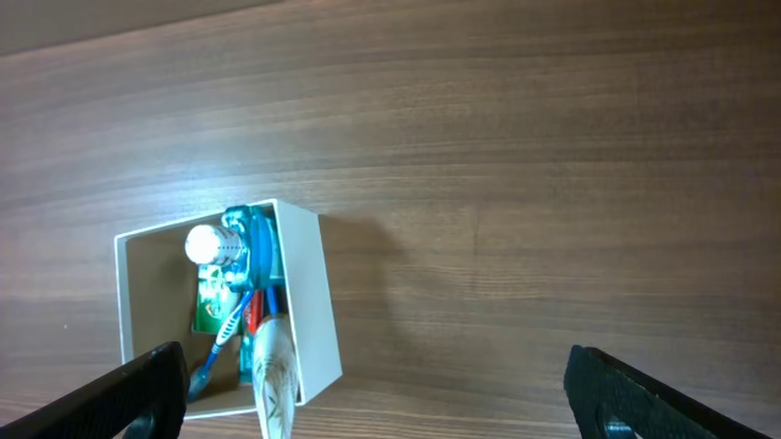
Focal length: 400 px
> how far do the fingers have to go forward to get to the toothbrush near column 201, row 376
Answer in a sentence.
I'd say 26.3 centimeters.
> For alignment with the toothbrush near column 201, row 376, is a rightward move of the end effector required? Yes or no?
No.
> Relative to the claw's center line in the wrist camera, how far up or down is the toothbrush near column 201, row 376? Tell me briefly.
A correction of 28.2 centimeters down.
